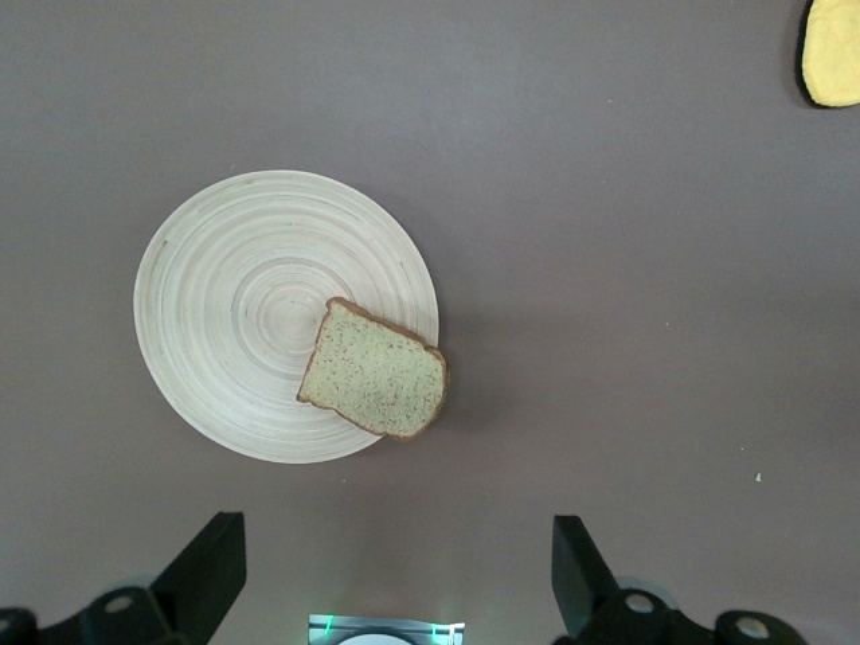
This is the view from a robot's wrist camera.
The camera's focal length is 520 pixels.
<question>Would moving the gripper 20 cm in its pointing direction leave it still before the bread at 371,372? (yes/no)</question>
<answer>Yes</answer>
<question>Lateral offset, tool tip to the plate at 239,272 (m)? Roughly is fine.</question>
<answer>Left by 0.19 m</answer>
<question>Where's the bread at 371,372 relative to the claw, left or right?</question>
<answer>Left</answer>
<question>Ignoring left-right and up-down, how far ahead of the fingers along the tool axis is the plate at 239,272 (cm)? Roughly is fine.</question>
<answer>About 37 cm</answer>
